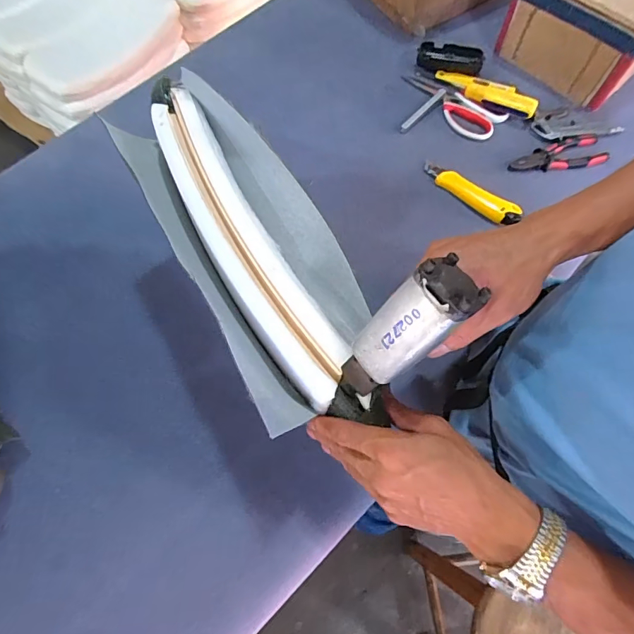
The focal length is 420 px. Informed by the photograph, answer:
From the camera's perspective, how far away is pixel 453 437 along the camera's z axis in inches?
12.30

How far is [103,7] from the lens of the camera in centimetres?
128.0

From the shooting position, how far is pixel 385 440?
306 mm

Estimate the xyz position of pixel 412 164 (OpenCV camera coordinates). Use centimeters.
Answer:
(15.3, -24.4, 67.0)

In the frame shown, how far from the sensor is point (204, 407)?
0.520 meters

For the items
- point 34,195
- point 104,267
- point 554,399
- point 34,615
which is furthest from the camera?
point 34,195

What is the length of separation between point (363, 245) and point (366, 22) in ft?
1.579

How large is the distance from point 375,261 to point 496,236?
30.0 cm

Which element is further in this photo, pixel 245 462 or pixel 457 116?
pixel 457 116

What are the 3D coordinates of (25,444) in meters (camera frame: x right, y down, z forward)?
(-0.346, 0.152, 0.499)

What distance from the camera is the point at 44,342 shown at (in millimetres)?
576

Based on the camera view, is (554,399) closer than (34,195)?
Yes

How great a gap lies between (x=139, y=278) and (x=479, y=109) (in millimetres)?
597

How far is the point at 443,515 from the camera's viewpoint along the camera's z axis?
29.4cm

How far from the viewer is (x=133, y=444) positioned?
1.665 feet

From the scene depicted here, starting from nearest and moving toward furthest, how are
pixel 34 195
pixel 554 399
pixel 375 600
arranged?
pixel 554 399, pixel 34 195, pixel 375 600

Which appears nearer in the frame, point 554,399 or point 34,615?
point 554,399

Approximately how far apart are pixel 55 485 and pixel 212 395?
0.204 metres

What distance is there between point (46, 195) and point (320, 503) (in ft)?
2.057

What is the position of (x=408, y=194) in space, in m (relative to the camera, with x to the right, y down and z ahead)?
(0.141, -0.189, 0.648)

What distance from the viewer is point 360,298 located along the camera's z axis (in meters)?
0.393

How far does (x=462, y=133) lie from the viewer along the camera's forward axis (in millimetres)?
685

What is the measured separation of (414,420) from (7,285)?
2.045 feet
